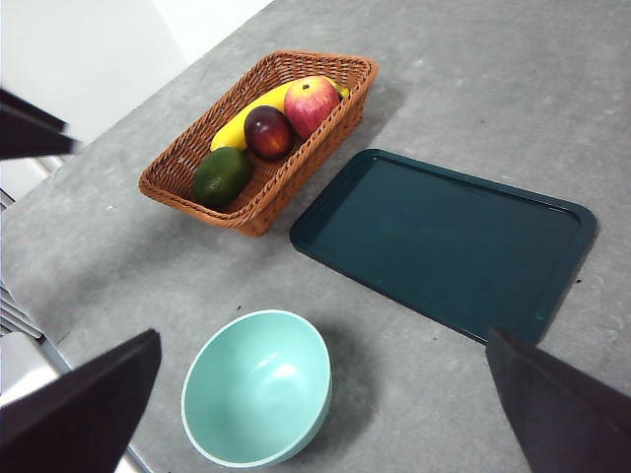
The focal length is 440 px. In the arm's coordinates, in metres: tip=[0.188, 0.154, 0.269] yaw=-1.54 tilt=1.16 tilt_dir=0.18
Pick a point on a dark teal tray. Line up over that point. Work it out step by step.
Dark teal tray: at (444, 241)
Going straight down, the gripper lands: below the image
Error right in the image ≈ 0.047 m
Error up in the image ≈ 0.230 m
Image right, in the arm's axes = (cos(yaw), sin(yaw)) = (cos(-1.54), sin(-1.54)) = (0.031, -1.000)
Image up, in the arm's axes = (-sin(yaw), cos(yaw)) = (1.000, 0.031)
Move = error right × image right + error up × image up = 0.047 × (0.031, -1.000) + 0.230 × (1.000, 0.031) = (0.231, -0.040) m
Goal = tip + move = (0.188, 0.154) + (0.231, -0.040) = (0.419, 0.114) m
Length of the move = √(0.231² + (-0.040)²) = 0.234 m
Lined up to begin with (within 0.02 m)? 0.234 ≥ 0.02, so no
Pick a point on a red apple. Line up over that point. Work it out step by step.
Red apple: at (311, 103)
Going straight down, the gripper lands: below the image
Error right in the image ≈ -0.065 m
Error up in the image ≈ 0.410 m
Image right, in the arm's axes = (cos(yaw), sin(yaw)) = (cos(-1.54), sin(-1.54)) = (0.031, -1.000)
Image up, in the arm's axes = (-sin(yaw), cos(yaw)) = (1.000, 0.031)
Move = error right × image right + error up × image up = -0.065 × (0.031, -1.000) + 0.410 × (1.000, 0.031) = (0.408, 0.078) m
Goal = tip + move = (0.188, 0.154) + (0.408, 0.078) = (0.596, 0.232) m
Length of the move = √(0.408² + 0.078²) = 0.415 m
Lined up to begin with (within 0.02 m)? 0.415 ≥ 0.02, so no
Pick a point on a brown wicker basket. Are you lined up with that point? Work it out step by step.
Brown wicker basket: at (297, 181)
Going straight down, the gripper lands: below the image
Error right in the image ≈ -0.097 m
Error up in the image ≈ 0.333 m
Image right, in the arm's axes = (cos(yaw), sin(yaw)) = (cos(-1.54), sin(-1.54)) = (0.031, -1.000)
Image up, in the arm's axes = (-sin(yaw), cos(yaw)) = (1.000, 0.031)
Move = error right × image right + error up × image up = -0.097 × (0.031, -1.000) + 0.333 × (1.000, 0.031) = (0.330, 0.107) m
Goal = tip + move = (0.188, 0.154) + (0.330, 0.107) = (0.518, 0.261) m
Length of the move = √(0.330² + 0.107²) = 0.347 m
Lined up (within 0.02 m)? 0.347 ≥ 0.02, so no
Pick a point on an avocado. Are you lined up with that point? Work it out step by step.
Avocado: at (222, 176)
Going straight down, the gripper lands: below the image
Error right in the image ≈ -0.184 m
Error up in the image ≈ 0.349 m
Image right, in the arm's axes = (cos(yaw), sin(yaw)) = (cos(-1.54), sin(-1.54)) = (0.031, -1.000)
Image up, in the arm's axes = (-sin(yaw), cos(yaw)) = (1.000, 0.031)
Move = error right × image right + error up × image up = -0.184 × (0.031, -1.000) + 0.349 × (1.000, 0.031) = (0.343, 0.195) m
Goal = tip + move = (0.188, 0.154) + (0.343, 0.195) = (0.531, 0.349) m
Length of the move = √(0.343² + 0.195²) = 0.395 m
Lined up (within 0.02 m)? 0.395 ≥ 0.02, so no
